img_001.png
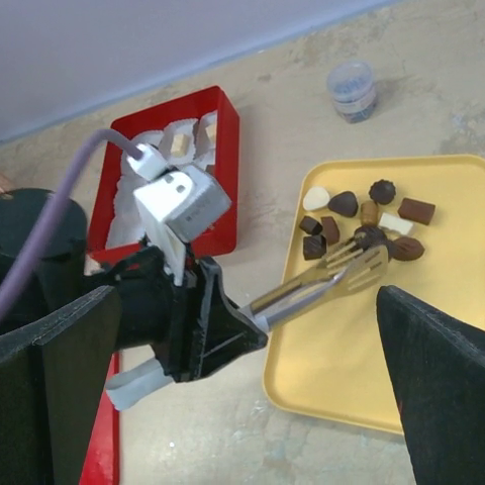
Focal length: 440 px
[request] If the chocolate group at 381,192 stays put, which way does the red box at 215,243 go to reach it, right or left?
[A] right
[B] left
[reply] A
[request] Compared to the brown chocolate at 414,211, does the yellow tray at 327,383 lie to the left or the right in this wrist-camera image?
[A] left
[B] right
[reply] A
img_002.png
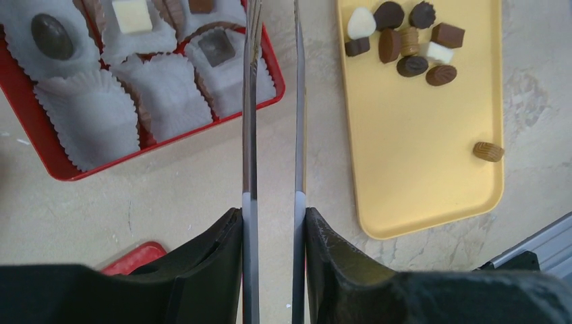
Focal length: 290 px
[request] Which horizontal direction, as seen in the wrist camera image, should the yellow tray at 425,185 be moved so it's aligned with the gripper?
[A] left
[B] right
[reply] A
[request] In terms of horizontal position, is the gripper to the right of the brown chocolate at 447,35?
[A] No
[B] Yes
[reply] A
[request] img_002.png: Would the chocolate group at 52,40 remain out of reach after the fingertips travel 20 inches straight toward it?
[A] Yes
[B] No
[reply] B
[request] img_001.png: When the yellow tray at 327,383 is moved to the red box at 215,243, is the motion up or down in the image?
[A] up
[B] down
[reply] A
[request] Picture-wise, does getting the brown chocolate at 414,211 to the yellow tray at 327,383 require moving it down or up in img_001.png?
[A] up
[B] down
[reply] B
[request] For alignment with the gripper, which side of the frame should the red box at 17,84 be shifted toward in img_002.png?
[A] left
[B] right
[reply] B
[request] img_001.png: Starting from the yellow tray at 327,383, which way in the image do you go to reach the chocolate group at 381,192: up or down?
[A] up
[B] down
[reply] A
